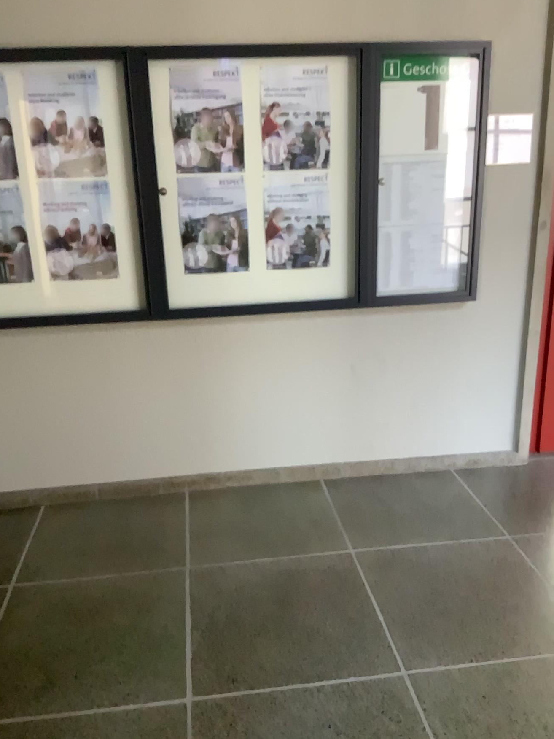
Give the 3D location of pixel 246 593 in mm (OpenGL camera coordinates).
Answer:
(-112, -835, -2535)

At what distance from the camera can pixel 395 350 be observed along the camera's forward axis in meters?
3.31

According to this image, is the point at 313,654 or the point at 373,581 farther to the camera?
the point at 373,581

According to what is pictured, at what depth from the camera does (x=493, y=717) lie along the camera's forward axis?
1.97m

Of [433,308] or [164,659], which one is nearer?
[164,659]

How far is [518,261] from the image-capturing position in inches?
127

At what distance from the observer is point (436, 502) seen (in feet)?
10.4

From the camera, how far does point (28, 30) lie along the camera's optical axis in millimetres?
2676

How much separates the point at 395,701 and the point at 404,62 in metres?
2.48

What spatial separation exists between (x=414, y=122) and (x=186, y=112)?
1.00 metres

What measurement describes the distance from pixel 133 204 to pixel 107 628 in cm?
170

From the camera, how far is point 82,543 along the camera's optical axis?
2.89 metres

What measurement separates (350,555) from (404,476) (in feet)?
2.49

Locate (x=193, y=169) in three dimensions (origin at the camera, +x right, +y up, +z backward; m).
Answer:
(-0.36, 0.86, -2.93)

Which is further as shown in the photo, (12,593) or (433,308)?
(433,308)

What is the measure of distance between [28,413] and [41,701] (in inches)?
56.4

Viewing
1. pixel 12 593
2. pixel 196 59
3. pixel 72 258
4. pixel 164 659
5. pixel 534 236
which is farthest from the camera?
pixel 534 236

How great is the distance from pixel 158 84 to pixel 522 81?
159 centimetres

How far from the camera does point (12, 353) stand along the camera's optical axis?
307 cm

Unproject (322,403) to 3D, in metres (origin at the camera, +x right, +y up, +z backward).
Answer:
(0.23, -0.17, -3.35)

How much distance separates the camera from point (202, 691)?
2081mm

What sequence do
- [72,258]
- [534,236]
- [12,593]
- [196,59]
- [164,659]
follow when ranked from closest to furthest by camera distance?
[164,659]
[12,593]
[196,59]
[72,258]
[534,236]

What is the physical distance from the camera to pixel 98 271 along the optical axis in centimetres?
301
